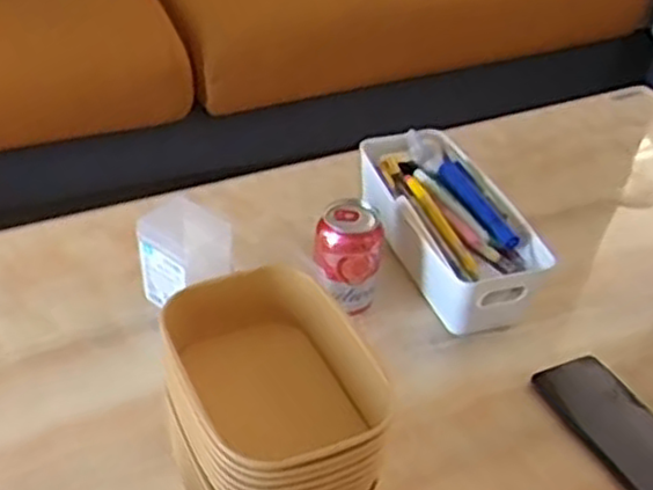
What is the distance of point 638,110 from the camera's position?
45.57 inches

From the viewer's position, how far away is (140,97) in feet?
4.678

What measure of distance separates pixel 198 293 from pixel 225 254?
9.81 inches

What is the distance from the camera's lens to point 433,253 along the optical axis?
2.561 feet

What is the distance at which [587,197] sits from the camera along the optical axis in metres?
1.082

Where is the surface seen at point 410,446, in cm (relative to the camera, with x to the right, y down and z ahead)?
(7.2, 17.5, 68.3)

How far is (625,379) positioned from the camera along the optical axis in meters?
0.774

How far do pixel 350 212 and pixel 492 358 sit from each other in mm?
201

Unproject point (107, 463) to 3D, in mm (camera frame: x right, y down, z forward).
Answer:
(-188, 187, 643)

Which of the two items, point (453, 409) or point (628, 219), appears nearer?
point (453, 409)

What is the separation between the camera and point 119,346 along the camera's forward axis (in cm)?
75.7

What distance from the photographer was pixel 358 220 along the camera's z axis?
30.36 inches

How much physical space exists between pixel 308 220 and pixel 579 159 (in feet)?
1.270

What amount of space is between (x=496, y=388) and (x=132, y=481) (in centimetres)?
34.4

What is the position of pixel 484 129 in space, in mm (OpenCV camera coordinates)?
(203, -147, 1127)

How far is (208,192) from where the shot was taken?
0.959 metres

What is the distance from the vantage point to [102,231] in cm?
89.2

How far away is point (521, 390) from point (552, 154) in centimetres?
44.1

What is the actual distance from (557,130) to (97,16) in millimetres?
817
